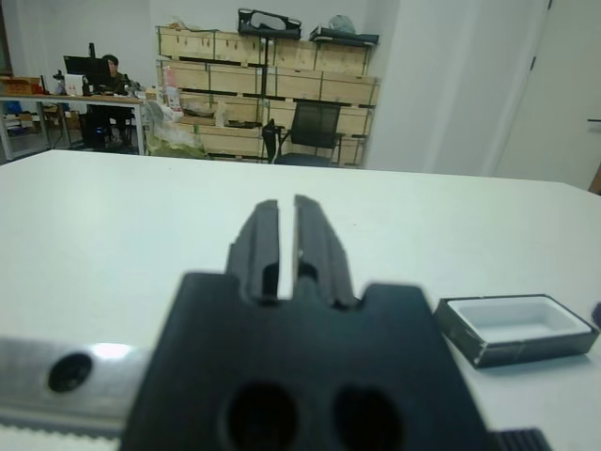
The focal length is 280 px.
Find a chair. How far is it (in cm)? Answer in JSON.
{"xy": [315, 131], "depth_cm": 265.7}
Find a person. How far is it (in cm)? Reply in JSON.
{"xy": [109, 70], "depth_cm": 315.6}
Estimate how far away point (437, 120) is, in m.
2.78
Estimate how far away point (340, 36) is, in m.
2.82
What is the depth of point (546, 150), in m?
2.42
